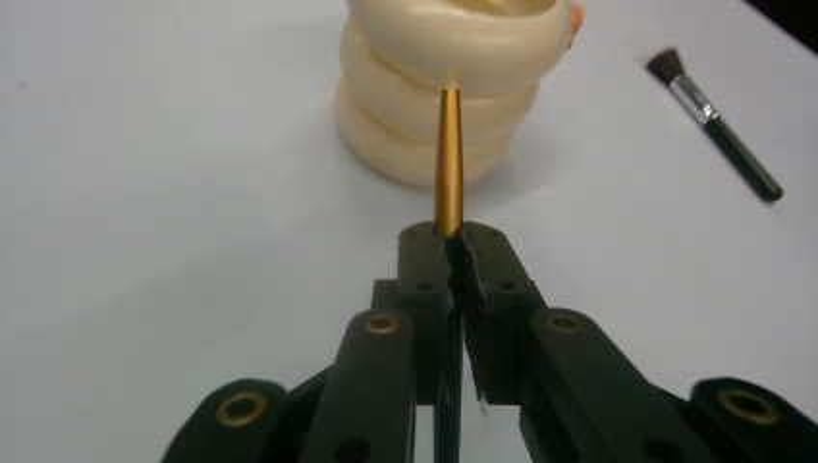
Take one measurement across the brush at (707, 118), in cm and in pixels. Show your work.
Physical span ≈ 14.0 cm
Opposite edges: (657, 54), (769, 199)
Span in the image = √((769 - 657)² + (199 - 54)²) = 183 px
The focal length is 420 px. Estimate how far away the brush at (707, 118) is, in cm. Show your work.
Depth = focal length × physical span / span in the image = 420 × 14.0 / 183 = 32.1 cm
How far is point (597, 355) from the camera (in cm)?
6.2
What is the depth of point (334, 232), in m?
0.206
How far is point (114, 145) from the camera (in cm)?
20.5
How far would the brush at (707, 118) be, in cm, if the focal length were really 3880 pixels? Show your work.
Depth = focal length × physical span / span in the image = 3880 × 14.0 / 183 = 296.8 cm
